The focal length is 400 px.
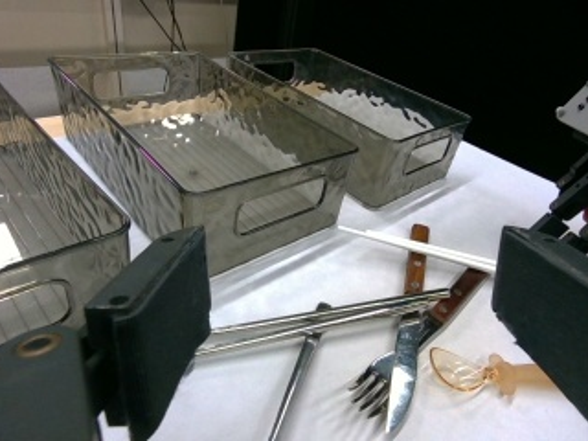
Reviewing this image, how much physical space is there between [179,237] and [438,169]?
1.331ft

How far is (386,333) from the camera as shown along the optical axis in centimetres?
26.8

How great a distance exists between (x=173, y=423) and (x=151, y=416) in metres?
0.152

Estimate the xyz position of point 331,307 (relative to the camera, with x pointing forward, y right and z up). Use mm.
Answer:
(280, 27, -61)

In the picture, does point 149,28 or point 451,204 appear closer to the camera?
point 451,204

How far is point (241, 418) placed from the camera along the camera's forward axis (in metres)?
0.210

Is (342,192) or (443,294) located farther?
(342,192)

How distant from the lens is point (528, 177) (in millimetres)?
514

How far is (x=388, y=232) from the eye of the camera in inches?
14.33

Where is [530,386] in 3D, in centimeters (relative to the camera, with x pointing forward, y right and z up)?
(24.4, 15.1, -10.7)

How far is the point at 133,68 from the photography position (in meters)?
0.429

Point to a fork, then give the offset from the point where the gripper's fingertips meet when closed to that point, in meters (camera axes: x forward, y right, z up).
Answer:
[381,366], offset (0.130, 0.037, -0.083)

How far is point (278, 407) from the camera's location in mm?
218

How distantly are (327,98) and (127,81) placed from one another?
274mm

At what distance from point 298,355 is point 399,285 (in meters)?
0.109

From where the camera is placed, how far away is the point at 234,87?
43.3cm

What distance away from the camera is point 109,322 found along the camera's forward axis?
2.60 inches
